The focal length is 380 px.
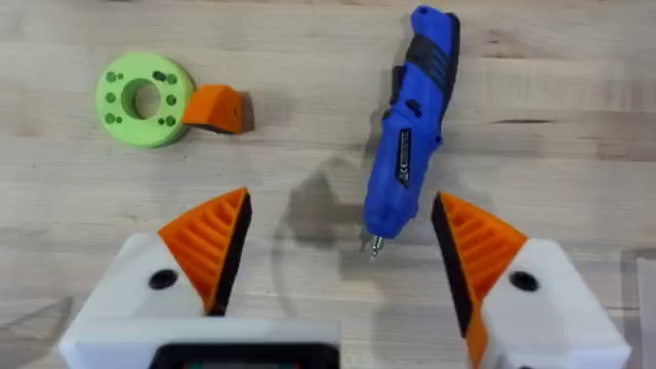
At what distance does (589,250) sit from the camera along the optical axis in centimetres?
35.3

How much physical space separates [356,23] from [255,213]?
206 millimetres

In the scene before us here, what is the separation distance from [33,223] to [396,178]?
36.1 centimetres

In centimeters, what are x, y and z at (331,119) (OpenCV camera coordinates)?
(-0.1, -5.7, 35.9)

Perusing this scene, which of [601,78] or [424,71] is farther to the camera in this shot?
[601,78]

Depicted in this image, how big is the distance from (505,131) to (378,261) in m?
0.172

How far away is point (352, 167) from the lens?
359mm

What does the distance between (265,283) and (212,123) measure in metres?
0.169

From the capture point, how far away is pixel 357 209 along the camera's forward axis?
0.360m

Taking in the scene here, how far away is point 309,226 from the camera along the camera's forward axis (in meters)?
0.363

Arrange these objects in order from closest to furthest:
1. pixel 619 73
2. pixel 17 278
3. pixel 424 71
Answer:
pixel 424 71 < pixel 619 73 < pixel 17 278

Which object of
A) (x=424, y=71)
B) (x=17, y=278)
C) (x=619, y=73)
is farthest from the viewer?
(x=17, y=278)

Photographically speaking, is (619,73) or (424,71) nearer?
(424,71)

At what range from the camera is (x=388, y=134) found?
12.59 inches

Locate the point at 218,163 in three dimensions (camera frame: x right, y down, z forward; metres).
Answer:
(-0.111, -0.015, 0.365)

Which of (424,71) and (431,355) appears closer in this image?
(424,71)

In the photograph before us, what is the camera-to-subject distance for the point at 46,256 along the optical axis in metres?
0.375

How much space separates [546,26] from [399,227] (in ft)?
0.768

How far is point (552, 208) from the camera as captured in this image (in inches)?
13.90

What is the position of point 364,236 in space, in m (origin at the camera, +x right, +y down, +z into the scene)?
(0.031, 0.055, 0.361)

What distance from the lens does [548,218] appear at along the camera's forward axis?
0.353 meters

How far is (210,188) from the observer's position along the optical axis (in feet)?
1.200

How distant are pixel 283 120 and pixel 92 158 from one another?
193mm
